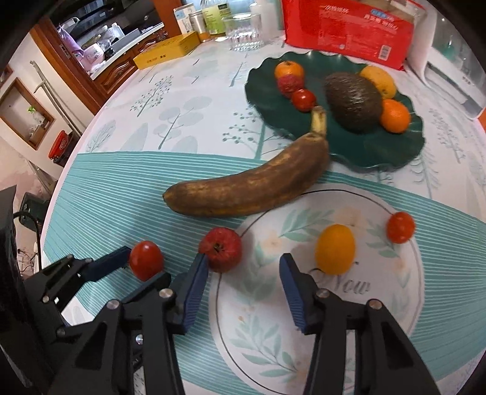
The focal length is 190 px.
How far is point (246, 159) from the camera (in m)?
0.181
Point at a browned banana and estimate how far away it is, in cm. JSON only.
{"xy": [251, 188], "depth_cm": 13.2}
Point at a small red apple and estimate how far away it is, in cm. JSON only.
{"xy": [221, 249], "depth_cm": 12.7}
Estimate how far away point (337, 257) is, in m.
0.112
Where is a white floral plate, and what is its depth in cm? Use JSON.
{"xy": [273, 319], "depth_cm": 12.6}
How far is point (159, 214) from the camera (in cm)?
17.6
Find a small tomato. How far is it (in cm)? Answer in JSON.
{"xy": [400, 227], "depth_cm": 11.2}
